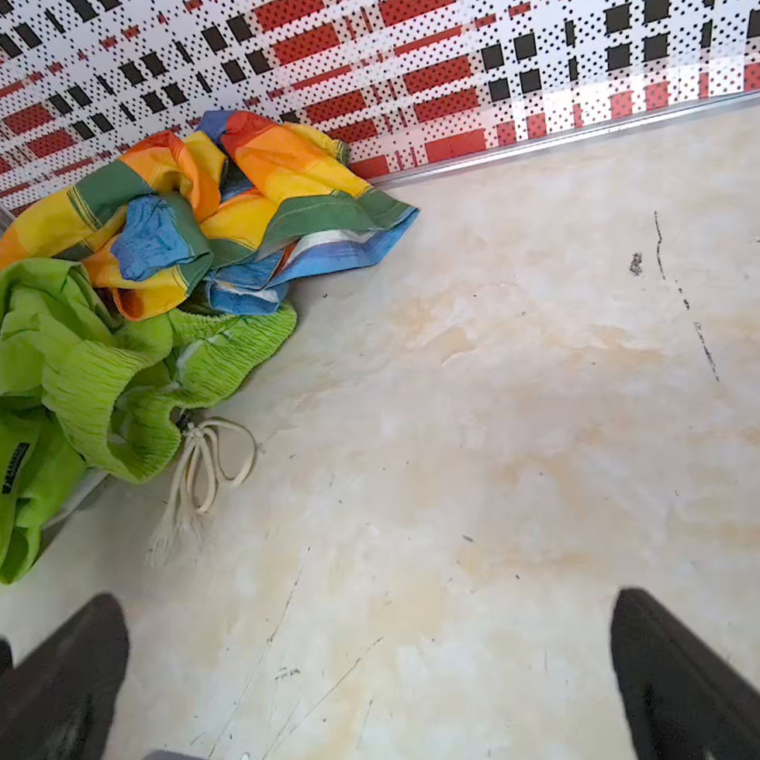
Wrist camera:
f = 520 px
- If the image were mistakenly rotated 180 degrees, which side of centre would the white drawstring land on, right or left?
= right
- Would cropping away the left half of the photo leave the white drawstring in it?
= no
